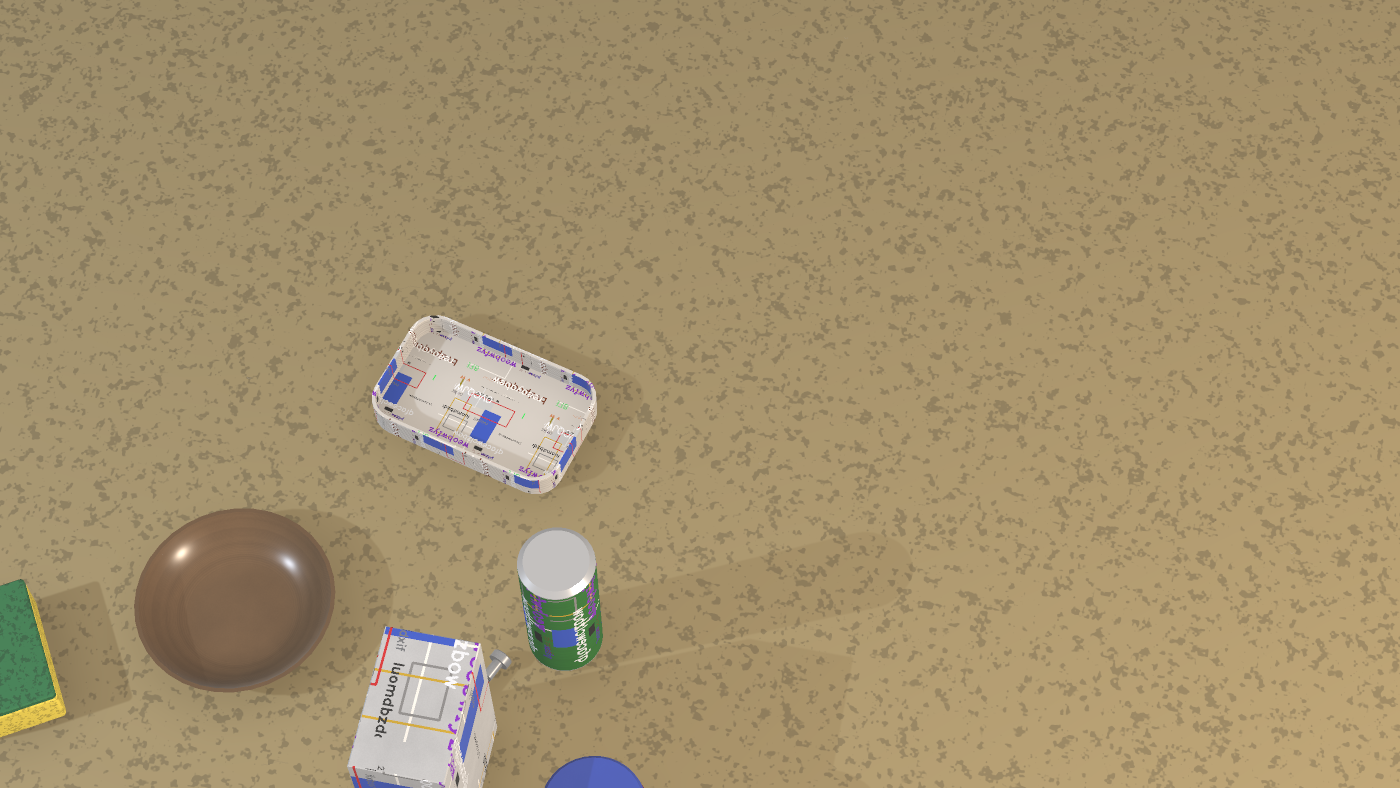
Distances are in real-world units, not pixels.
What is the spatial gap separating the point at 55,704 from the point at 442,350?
389mm

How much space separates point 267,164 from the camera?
2.069 meters

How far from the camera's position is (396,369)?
1971 mm

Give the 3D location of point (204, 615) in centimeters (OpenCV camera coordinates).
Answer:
(-35.5, 15.9, 188.2)

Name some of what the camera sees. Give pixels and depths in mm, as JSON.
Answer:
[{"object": "tray", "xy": [485, 404], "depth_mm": 1963}, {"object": "bowl", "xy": [234, 600], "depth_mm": 1888}]

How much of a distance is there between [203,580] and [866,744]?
19.32 inches

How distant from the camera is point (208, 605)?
6.188ft

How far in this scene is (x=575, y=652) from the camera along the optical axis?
1835 millimetres

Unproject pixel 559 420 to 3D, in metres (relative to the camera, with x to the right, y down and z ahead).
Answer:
(-0.105, 0.020, 1.957)

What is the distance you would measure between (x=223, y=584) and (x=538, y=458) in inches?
9.69

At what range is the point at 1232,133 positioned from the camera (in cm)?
207.9

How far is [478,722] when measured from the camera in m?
1.759

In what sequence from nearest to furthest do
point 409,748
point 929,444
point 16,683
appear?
point 409,748, point 16,683, point 929,444

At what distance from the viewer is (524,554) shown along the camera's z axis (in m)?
1.761

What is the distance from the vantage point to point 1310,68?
82.98 inches

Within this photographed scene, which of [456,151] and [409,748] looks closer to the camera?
[409,748]

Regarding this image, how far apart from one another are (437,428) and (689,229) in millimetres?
256

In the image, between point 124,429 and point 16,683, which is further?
point 124,429
